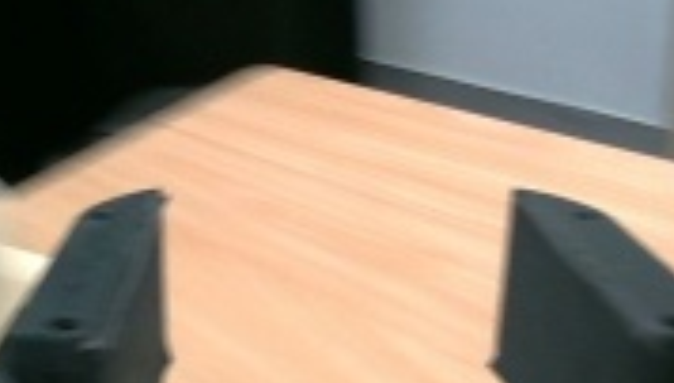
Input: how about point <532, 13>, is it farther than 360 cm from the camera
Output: nope
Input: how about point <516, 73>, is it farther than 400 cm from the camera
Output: nope
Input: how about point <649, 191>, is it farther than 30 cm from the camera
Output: yep
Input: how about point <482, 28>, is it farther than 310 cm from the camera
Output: nope
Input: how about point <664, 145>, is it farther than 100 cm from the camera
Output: yep
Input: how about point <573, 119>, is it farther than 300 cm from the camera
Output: nope
